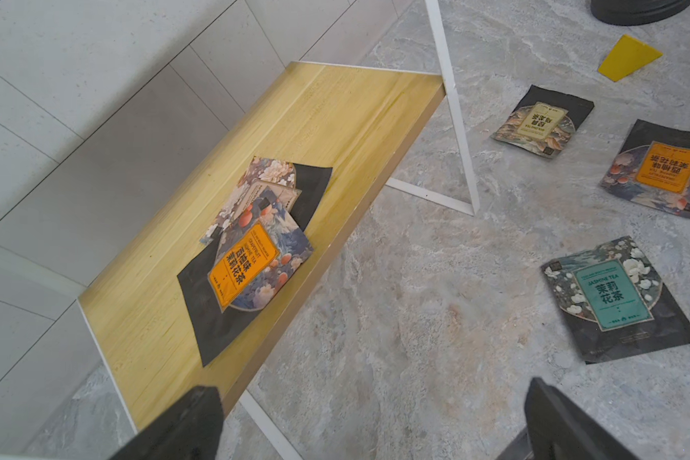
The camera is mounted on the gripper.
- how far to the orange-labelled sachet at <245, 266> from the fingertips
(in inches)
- about 5.8 inches
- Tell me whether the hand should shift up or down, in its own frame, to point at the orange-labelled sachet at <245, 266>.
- down
